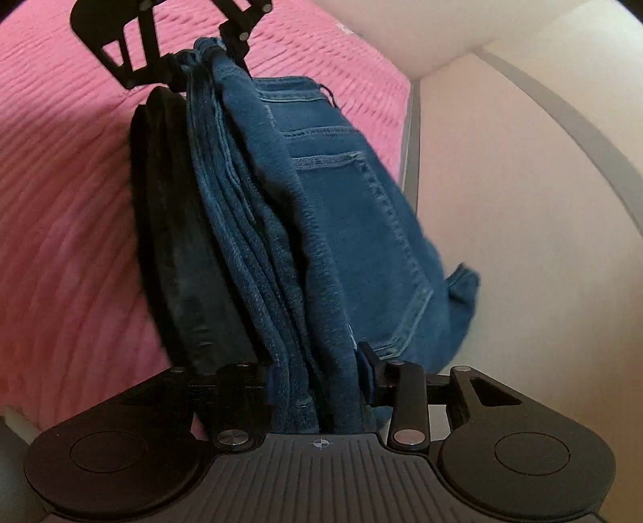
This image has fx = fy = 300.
Query: what is distance of the surface at column 118, row 131 to the camera
Round it.
Result: 10 in
Query: Give me the direct distance from the surface at column 500, row 327 to the surface at column 118, row 131. Round it.
Result: 18 in
Query: What is the depth value of the surface at column 264, row 124? Round it.
Result: 6 in
Query: What distance is the surface at column 500, row 327 from the camera at? Round it.
Result: 10 in
Query: For this image, determine the depth of the surface at column 221, row 468. Round it.
Result: 2 in
Query: Tell which is farther away: the surface at column 175, row 76 or the surface at column 107, row 191.
Result: the surface at column 107, row 191
Query: What's the camera depth reading for the surface at column 451, row 52? Round it.
Result: 35 in
Query: Estimate the real-world distance between the surface at column 451, row 52 and the surface at column 221, row 468. Round it.
Result: 54 in
